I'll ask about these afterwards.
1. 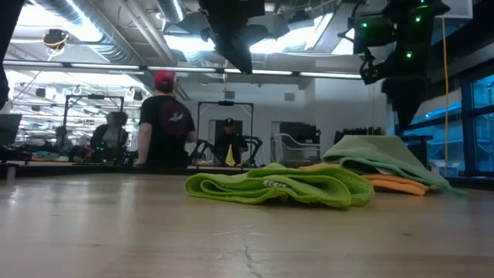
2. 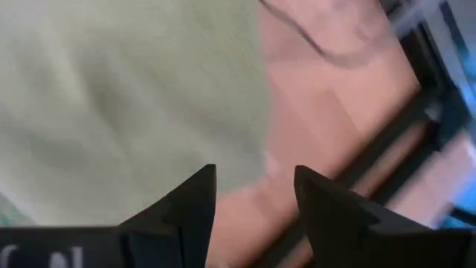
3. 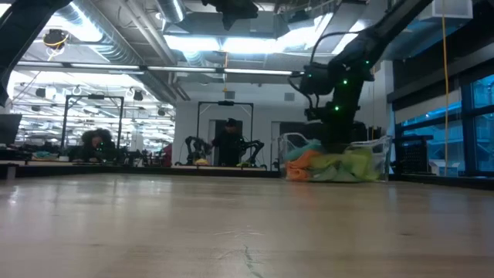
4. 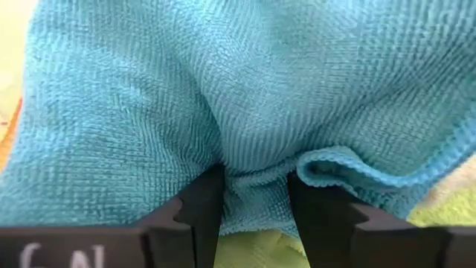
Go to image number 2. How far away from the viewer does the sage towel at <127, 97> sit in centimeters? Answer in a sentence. It's roughly 19.4 cm from the lens.
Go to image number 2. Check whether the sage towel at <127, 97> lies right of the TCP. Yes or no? No.
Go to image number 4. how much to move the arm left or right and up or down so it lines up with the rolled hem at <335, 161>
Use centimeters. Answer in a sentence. Move the gripper 2.0 cm right and 2.1 cm up.
